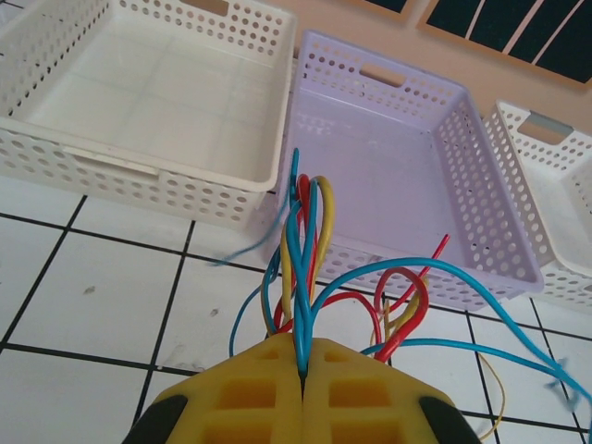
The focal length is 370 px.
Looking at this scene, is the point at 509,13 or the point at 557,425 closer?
the point at 557,425

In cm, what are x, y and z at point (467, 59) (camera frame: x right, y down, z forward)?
(28.0, -26.6, 58.6)

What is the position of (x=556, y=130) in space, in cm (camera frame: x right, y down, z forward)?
(40.3, -14.3, 55.6)

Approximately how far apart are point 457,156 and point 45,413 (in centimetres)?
51.4

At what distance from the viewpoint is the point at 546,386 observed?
1.202 feet

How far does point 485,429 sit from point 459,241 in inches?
8.10

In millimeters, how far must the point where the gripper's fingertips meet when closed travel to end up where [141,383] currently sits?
216

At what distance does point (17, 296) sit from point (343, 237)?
249mm

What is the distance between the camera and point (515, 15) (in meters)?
0.533

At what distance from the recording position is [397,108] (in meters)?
0.553

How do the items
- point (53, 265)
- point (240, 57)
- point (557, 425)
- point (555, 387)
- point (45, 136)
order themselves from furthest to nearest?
point (240, 57), point (555, 387), point (557, 425), point (53, 265), point (45, 136)

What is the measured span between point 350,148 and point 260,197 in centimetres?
22.0

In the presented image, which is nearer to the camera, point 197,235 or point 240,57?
point 197,235

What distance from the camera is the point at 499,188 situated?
40.7 centimetres

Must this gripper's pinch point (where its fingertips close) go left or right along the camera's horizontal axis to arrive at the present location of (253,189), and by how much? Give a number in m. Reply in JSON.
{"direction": "left", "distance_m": 0.034}

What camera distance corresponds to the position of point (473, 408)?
32.8 centimetres

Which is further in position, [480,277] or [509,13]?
[509,13]

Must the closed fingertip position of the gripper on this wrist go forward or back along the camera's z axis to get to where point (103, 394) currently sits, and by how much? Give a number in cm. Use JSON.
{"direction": "forward", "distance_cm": 15.6}

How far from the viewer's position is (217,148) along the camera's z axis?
414mm

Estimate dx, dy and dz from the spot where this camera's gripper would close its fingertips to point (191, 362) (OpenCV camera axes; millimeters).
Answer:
(-80, 71, 185)

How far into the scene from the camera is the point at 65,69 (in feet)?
1.349

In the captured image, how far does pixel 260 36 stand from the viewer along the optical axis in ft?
1.682

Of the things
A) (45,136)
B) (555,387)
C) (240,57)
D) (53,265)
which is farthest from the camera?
(240,57)

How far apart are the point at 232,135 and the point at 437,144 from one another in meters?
0.313

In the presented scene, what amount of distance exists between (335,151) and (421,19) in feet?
0.852

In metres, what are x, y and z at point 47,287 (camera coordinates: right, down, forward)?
(-0.189, 0.048, 0.278)

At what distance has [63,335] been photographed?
263 millimetres
